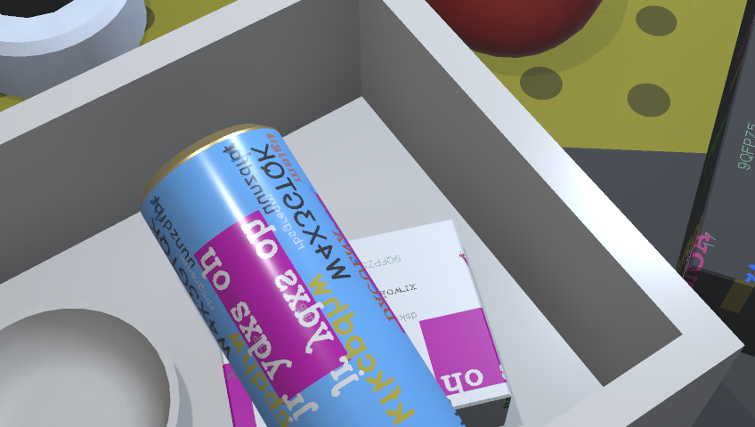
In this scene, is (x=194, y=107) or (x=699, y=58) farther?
(x=699, y=58)

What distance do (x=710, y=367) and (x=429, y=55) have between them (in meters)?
0.142

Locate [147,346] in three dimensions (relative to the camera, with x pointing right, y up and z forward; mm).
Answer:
(-80, -46, 373)

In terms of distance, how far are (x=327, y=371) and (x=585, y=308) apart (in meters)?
0.097

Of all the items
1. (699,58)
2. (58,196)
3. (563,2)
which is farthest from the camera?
(699,58)

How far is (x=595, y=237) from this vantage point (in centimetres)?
33.3

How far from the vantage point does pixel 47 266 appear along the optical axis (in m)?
0.411

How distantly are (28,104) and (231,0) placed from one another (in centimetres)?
14.9

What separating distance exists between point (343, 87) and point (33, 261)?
0.140m

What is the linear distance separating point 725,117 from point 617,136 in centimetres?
5.2

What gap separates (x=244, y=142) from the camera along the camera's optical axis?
1.114 feet

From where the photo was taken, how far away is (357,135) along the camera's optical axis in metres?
0.443

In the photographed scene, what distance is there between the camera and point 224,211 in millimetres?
331

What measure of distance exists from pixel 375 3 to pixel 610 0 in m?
0.143

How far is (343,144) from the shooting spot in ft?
1.445

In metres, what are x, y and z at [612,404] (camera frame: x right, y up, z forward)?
(0.066, -0.054, 0.303)

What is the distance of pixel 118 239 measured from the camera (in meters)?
0.417

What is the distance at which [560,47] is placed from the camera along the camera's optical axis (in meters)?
0.472

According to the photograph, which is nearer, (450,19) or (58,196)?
(58,196)

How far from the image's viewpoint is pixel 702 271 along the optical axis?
0.360m

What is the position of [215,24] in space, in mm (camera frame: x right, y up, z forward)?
(-57, 67, 380)

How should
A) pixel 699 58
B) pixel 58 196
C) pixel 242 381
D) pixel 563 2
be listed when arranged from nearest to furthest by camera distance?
pixel 242 381, pixel 58 196, pixel 563 2, pixel 699 58

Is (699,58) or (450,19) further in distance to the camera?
(699,58)
